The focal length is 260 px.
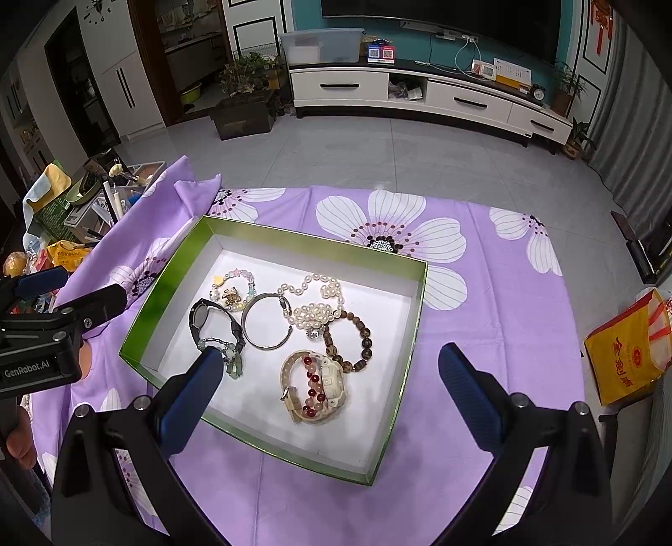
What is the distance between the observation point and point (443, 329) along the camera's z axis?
272 mm

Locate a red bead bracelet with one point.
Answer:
(313,384)

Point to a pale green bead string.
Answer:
(233, 356)

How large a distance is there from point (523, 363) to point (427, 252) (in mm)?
197

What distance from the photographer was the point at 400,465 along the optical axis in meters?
0.197

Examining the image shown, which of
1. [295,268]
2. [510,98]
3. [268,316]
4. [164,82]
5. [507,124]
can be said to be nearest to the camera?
[268,316]

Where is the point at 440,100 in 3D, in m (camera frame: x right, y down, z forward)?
(0.669, -1.070, 1.234)

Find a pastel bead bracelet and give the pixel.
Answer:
[233, 289]

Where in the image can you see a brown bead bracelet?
[349,340]

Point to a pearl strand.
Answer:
[315,302]

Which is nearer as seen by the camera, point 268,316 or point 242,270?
point 268,316

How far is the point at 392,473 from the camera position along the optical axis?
19.3 cm

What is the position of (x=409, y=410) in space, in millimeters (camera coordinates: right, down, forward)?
(78, 139, 228)

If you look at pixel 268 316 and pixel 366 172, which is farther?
pixel 366 172

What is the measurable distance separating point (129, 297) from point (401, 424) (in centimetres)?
39.6

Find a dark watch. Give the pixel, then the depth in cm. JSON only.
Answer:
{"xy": [210, 321], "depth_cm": 29.1}

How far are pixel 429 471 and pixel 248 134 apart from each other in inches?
70.14

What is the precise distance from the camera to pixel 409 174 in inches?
44.04

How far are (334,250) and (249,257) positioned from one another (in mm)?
137

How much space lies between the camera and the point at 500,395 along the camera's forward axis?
0.207 ft

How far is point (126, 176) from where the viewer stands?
0.321 metres

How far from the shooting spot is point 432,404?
22.9 cm

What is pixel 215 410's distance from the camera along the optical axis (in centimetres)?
23.0
